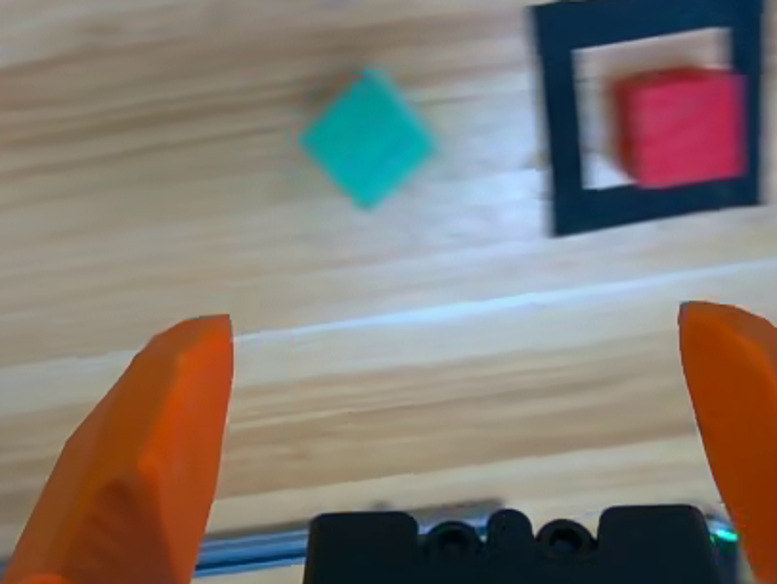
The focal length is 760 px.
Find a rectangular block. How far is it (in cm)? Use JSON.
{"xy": [686, 129], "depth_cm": 29.6}
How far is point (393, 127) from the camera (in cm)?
29.5
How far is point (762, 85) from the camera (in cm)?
33.0
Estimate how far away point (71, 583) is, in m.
0.08
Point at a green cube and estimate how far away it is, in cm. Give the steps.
Pixel: (368, 136)
Edge pixels: (331, 177), (409, 103)
Apparent span = √((409 - 331)² + (177 - 103)²) = 108 px
Real span ≈ 4.2 cm
Distance from the camera = focal length × real span / apparent span = 760 × 4.2 / 108 = 29.6 cm
